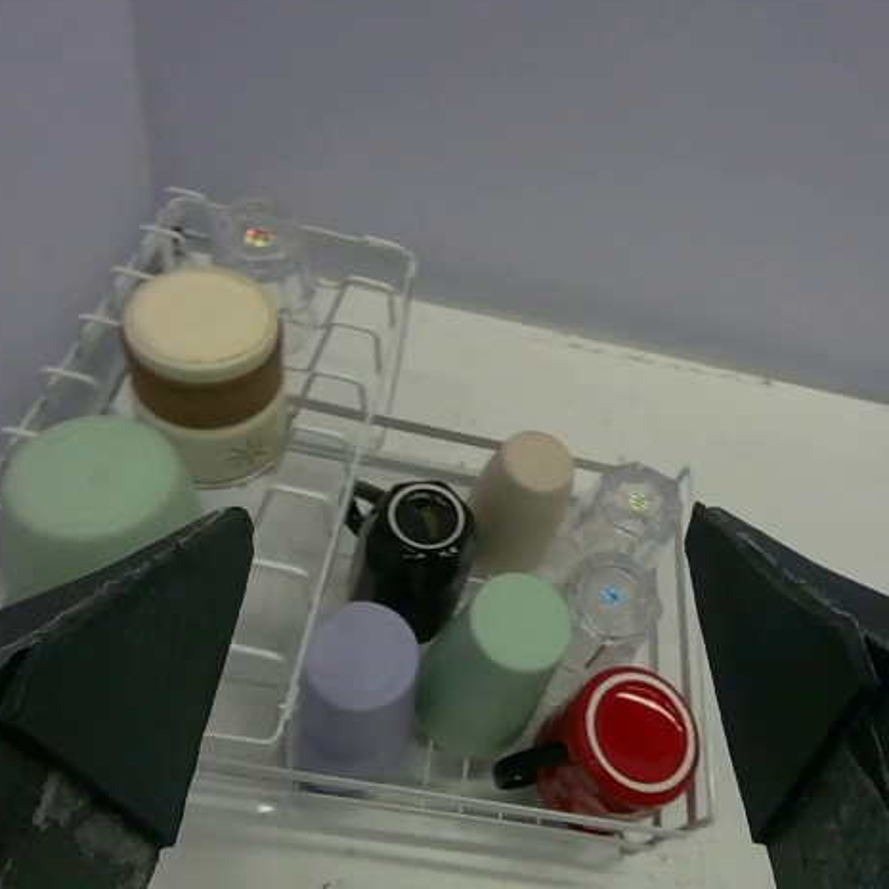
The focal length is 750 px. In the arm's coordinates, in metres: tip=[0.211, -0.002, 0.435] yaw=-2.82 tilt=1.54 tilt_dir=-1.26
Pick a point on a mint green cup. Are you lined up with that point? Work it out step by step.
Mint green cup: at (488, 664)
Spot straight below the gripper: below the image
Gap right in the image: about 0.062 m
Gap up in the image: about 0.088 m
Image right, in the arm's axes = (cos(yaw), sin(yaw)) = (cos(-2.82), sin(-2.82)) = (-0.949, -0.316)
Image up, in the arm's axes = (-sin(yaw), cos(yaw)) = (0.316, -0.949)
Move = gap right * image right + gap up * image up = 0.062 * (-0.949, -0.316) + 0.088 * (0.316, -0.949) = (-0.031, -0.103) m
Goal = tip + move = (0.211, -0.002) + (-0.031, -0.103) = (0.180, -0.105) m
Distance to move = sqrt((-0.031)^2 + (-0.103)^2) = 0.108 m
Lined up (within 0.02 m)? 0.108 >= 0.02, so no
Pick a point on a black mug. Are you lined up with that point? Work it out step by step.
Black mug: at (411, 563)
Spot straight below the gripper: below the image
Gap right in the image: about 0.017 m
Gap up in the image: about 0.151 m
Image right, in the arm's axes = (cos(yaw), sin(yaw)) = (cos(-2.82), sin(-2.82)) = (-0.949, -0.316)
Image up, in the arm's axes = (-sin(yaw), cos(yaw)) = (0.316, -0.949)
Move = gap right * image right + gap up * image up = 0.017 * (-0.949, -0.316) + 0.151 * (0.316, -0.949) = (0.032, -0.149) m
Goal = tip + move = (0.211, -0.002) + (0.032, -0.149) = (0.243, -0.151) m
Distance to move = sqrt(0.032^2 + (-0.149)^2) = 0.152 m
Lined up (within 0.02 m)? 0.152 >= 0.02, so no
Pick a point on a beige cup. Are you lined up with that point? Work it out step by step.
Beige cup: at (522, 488)
Spot straight below the gripper: below the image
Gap right in the image: about 0.088 m
Gap up in the image: about 0.219 m
Image right, in the arm's axes = (cos(yaw), sin(yaw)) = (cos(-2.82), sin(-2.82)) = (-0.949, -0.316)
Image up, in the arm's axes = (-sin(yaw), cos(yaw)) = (0.316, -0.949)
Move = gap right * image right + gap up * image up = 0.088 * (-0.949, -0.316) + 0.219 * (0.316, -0.949) = (-0.014, -0.236) m
Goal = tip + move = (0.211, -0.002) + (-0.014, -0.236) = (0.197, -0.238) m
Distance to move = sqrt((-0.014)^2 + (-0.236)^2) = 0.236 m
Lined up (within 0.02 m)? 0.236 >= 0.02, so no
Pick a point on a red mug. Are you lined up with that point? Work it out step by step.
Red mug: at (616, 754)
Spot straight below the gripper: below the image
Gap right in the image: about 0.148 m
Gap up in the image: about 0.057 m
Image right, in the arm's axes = (cos(yaw), sin(yaw)) = (cos(-2.82), sin(-2.82)) = (-0.949, -0.316)
Image up, in the arm's axes = (-sin(yaw), cos(yaw)) = (0.316, -0.949)
Move = gap right * image right + gap up * image up = 0.148 * (-0.949, -0.316) + 0.057 * (0.316, -0.949) = (-0.122, -0.101) m
Goal = tip + move = (0.211, -0.002) + (-0.122, -0.101) = (0.089, -0.103) m
Distance to move = sqrt((-0.122)^2 + (-0.101)^2) = 0.158 m
Lined up (within 0.02 m)? 0.158 >= 0.02, so no
